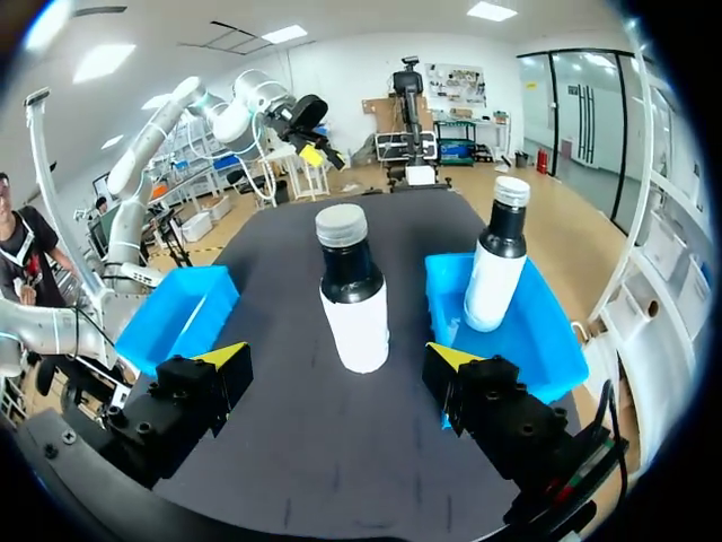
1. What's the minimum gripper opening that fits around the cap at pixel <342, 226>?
approximately 40 mm
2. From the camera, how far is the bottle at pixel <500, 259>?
approximately 219 mm
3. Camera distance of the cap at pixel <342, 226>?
approximately 174 mm
